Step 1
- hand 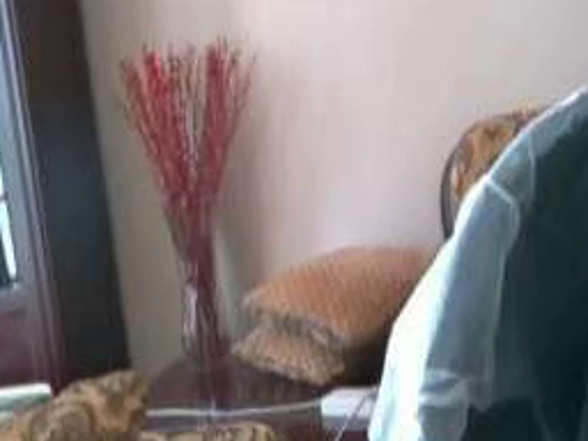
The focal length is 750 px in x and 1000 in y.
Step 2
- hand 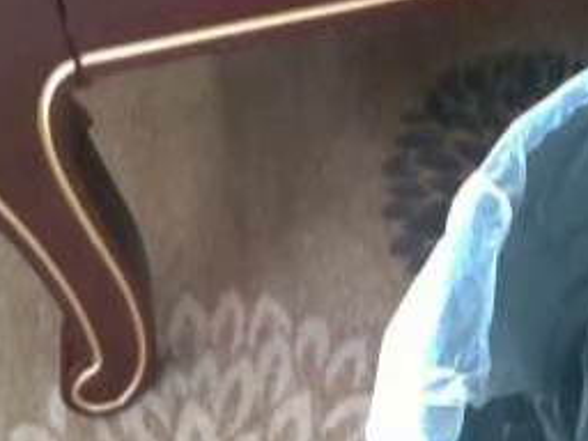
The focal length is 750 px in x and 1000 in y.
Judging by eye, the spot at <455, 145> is 0.86 metres from the camera.
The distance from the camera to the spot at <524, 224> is 0.19 metres.
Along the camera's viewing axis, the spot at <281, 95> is 0.91 metres out.
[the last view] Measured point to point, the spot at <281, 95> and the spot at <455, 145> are 0.22 metres apart.
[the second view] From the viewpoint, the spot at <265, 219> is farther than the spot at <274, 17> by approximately 0.33 metres.
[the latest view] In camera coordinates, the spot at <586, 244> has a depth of 0.22 metres.
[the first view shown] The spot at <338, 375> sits 1.81 metres from the camera.
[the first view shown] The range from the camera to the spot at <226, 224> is 2.46 metres.
